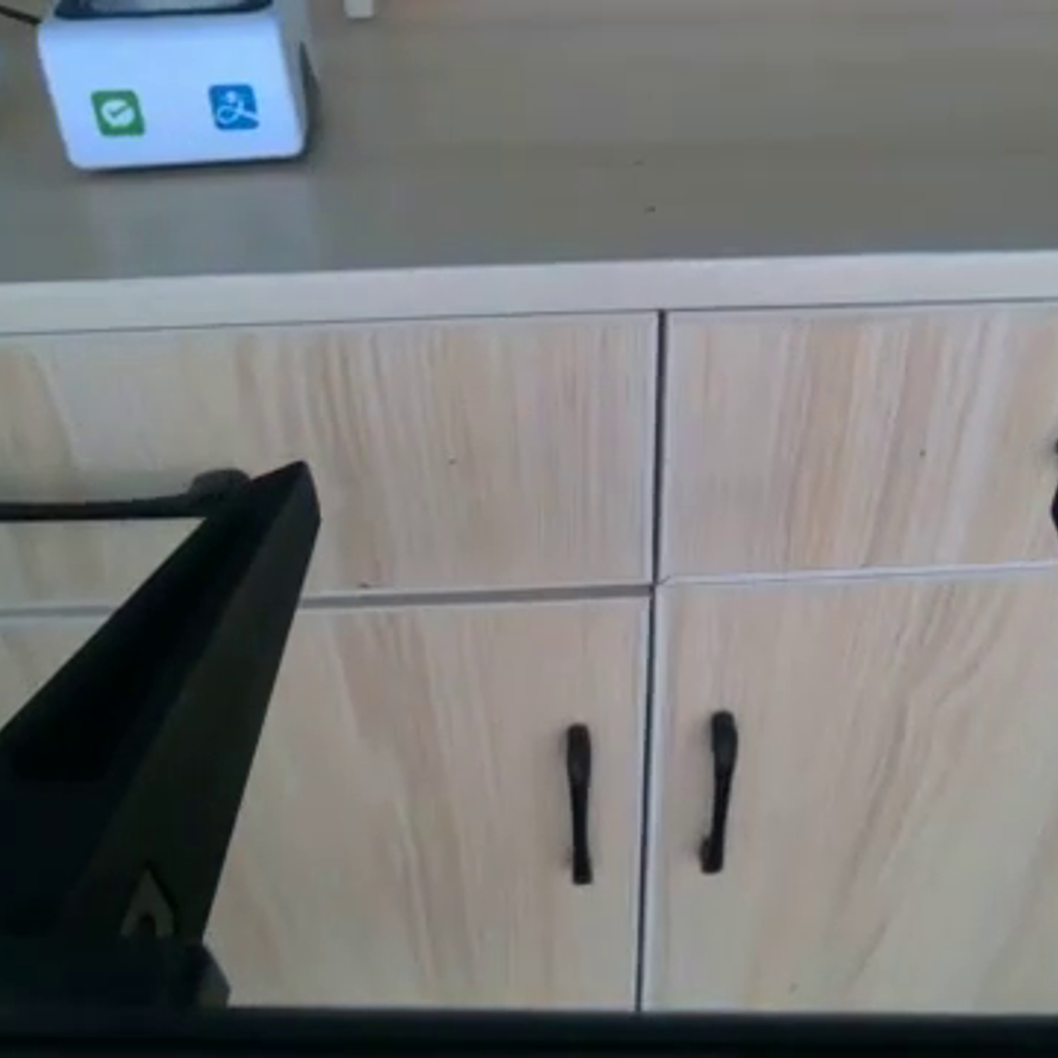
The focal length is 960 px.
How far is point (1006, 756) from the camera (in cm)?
54.0
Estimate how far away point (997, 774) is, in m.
0.552
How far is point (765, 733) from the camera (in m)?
0.506
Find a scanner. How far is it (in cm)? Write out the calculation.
Location: (174, 89)
Edge pixels: (45, 85), (312, 85)
Size in pixels = 312 - 45 = 267 px
Actual size ≈ 10.2 cm
Distance from the camera = focal length * actual size / size in pixels = 960 * 10.2 / 267 = 36.7 cm
